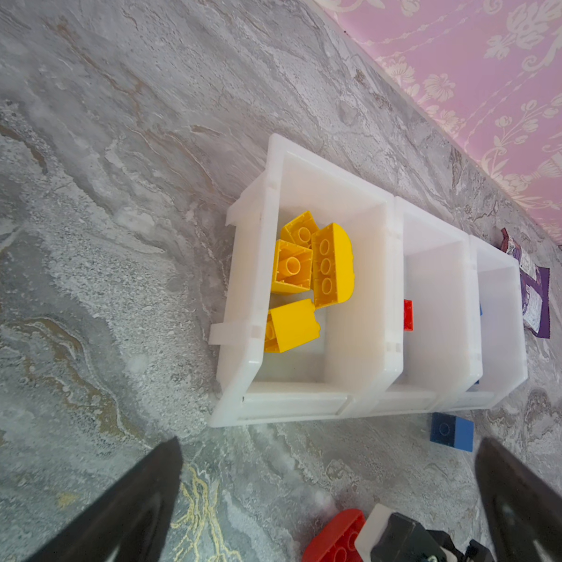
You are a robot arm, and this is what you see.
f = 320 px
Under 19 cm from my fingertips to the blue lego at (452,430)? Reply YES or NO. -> NO
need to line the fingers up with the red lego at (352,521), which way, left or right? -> right
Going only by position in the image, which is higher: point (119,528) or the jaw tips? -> the jaw tips
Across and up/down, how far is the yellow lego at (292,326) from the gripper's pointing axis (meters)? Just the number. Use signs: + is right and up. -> -0.025, -0.057
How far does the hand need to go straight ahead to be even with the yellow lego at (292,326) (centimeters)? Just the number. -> 14.4
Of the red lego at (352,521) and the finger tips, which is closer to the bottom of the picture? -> the red lego at (352,521)
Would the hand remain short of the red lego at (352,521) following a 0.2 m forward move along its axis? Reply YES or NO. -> NO
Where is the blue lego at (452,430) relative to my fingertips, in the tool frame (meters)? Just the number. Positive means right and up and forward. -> 0.146, -0.225, 0.188
